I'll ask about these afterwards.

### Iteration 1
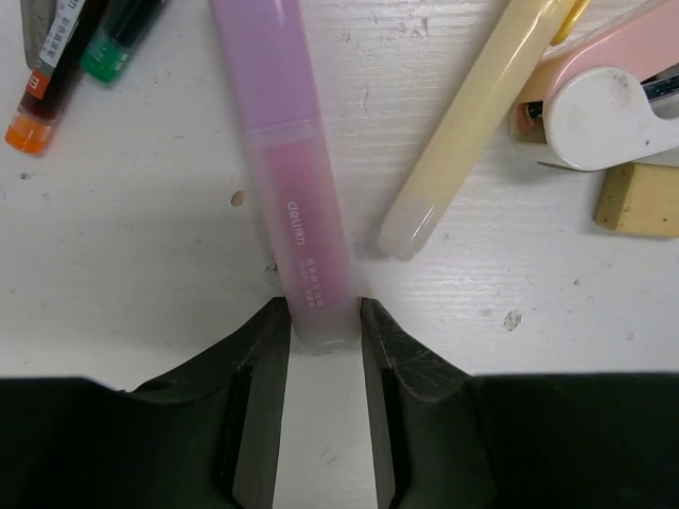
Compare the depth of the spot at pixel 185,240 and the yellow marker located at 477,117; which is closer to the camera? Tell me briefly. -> Pretty sure it's the yellow marker located at 477,117.
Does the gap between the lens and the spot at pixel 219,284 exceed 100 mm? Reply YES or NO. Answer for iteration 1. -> YES

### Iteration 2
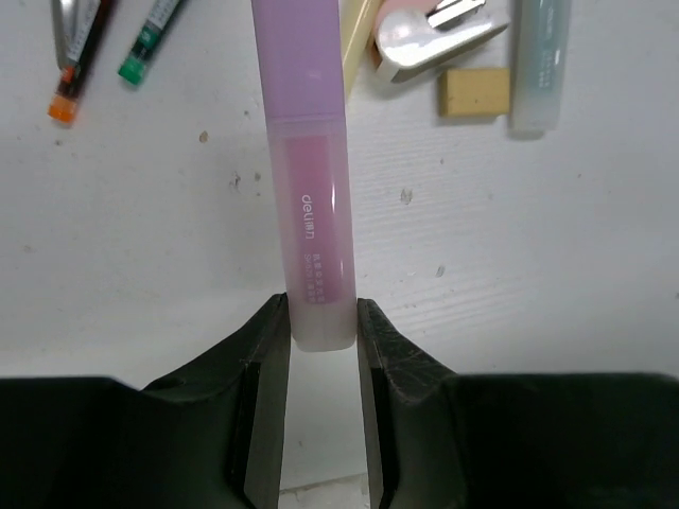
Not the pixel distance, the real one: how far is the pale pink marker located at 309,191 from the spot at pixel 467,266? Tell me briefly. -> Roughly 139 mm in a straight line.
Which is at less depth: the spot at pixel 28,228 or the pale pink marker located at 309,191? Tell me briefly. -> Closer: the pale pink marker located at 309,191
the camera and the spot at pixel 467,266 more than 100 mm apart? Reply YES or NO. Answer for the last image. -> YES
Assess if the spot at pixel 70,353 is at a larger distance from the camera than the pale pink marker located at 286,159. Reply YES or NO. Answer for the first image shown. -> YES

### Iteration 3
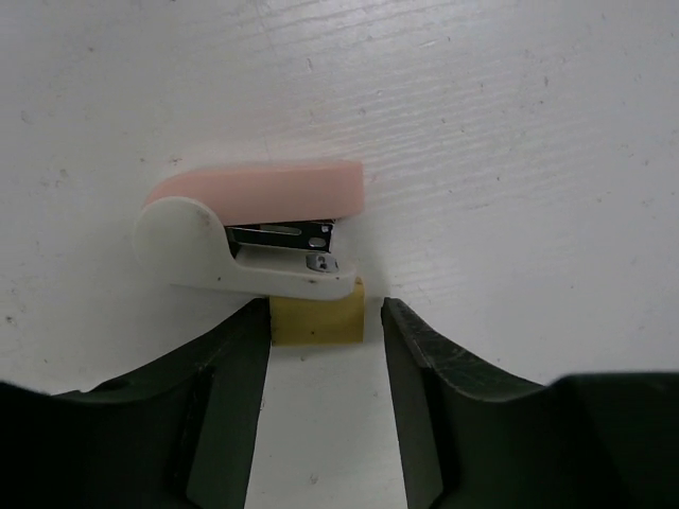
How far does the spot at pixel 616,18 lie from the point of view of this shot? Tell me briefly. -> Around 131 mm.
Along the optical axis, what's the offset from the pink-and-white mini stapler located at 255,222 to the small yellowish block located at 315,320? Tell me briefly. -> The small yellowish block located at 315,320 sits 23 mm further back.

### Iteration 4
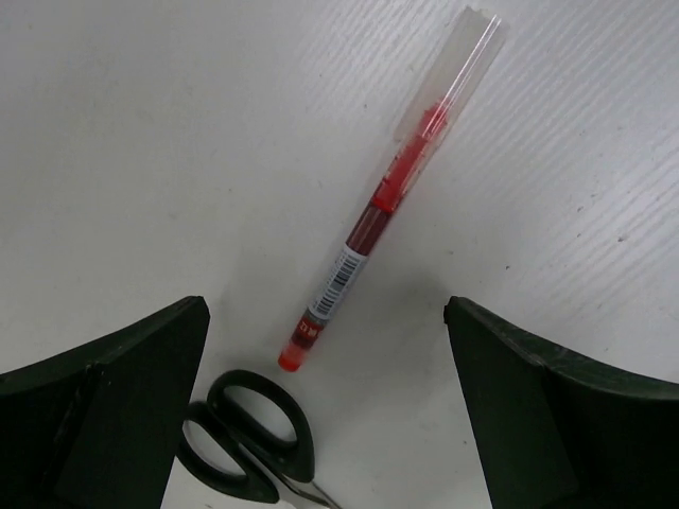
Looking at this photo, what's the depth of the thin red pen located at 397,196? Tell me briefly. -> Depth: 140 mm.
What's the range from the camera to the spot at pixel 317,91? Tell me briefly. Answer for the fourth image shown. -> It's roughly 140 mm from the lens.
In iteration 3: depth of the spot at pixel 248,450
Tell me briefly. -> It's roughly 115 mm from the lens.

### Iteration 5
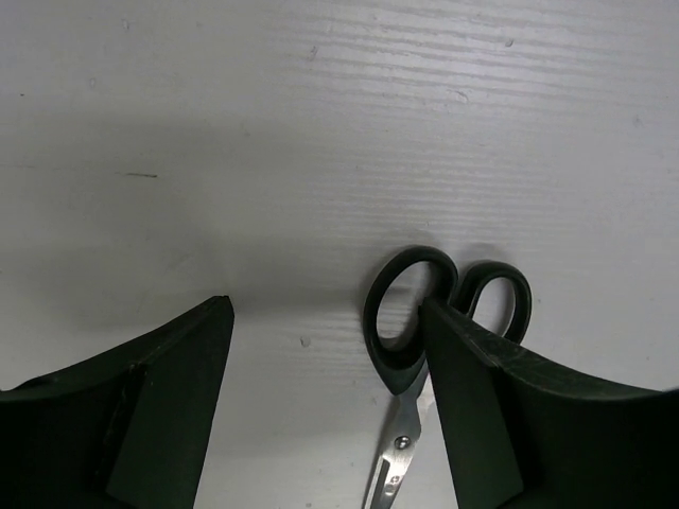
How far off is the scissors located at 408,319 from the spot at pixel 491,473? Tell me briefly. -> Straight line: 80 mm.
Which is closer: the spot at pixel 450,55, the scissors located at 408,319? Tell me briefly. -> The spot at pixel 450,55 sits closer.
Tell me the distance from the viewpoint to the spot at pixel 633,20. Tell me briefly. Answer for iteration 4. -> The depth is 119 mm.
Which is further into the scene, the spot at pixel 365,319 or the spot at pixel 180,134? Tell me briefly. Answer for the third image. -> The spot at pixel 365,319 is further.
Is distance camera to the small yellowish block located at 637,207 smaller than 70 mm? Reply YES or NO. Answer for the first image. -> NO
